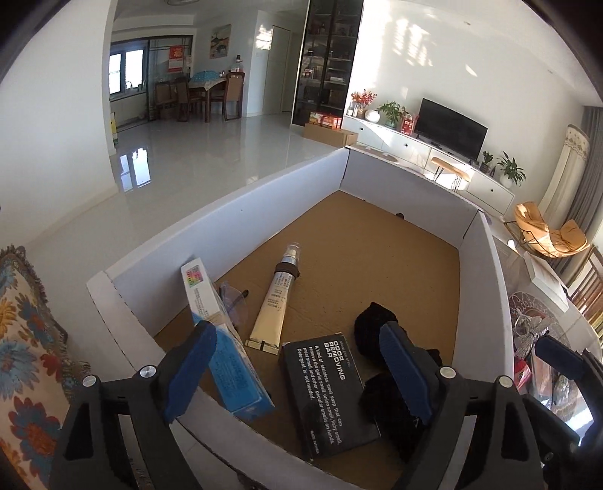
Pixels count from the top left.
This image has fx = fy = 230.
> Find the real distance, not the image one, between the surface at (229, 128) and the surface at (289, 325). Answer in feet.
Approximately 11.4 ft.
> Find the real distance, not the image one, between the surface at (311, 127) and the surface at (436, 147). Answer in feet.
Approximately 5.3 ft.
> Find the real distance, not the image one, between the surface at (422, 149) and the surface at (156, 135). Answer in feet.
Approximately 11.9 ft.
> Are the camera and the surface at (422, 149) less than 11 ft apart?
yes
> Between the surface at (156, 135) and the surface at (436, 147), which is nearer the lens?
It looks like the surface at (436, 147) is nearer.
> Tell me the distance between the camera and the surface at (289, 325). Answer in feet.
Close to 0.8 ft.
